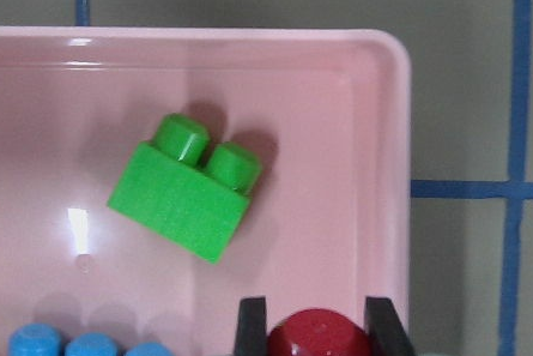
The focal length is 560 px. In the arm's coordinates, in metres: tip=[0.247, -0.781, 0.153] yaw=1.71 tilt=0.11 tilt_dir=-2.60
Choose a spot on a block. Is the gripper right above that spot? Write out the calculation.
Block: at (193, 203)
Where the gripper would land: (315, 332)
Offset right in the image ≈ -0.057 m
Offset up in the image ≈ 0.022 m
Image right, in the arm's axes = (cos(yaw), sin(yaw)) = (cos(1.71), sin(1.71)) = (-0.139, 0.990)
Image up, in the arm's axes = (-sin(yaw), cos(yaw)) = (-0.990, -0.139)
Move = offset right * image right + offset up * image up = -0.057 * (-0.139, 0.990) + 0.022 * (-0.990, -0.139) = (-0.014, -0.059) m
New position = tip + move = (0.247, -0.781) + (-0.014, -0.059) = (0.233, -0.840) m
Distance to move = sqrt((-0.014)^2 + (-0.059)^2) = 0.061 m
Lined up (within 0.02 m)? 0.061 >= 0.02, so no
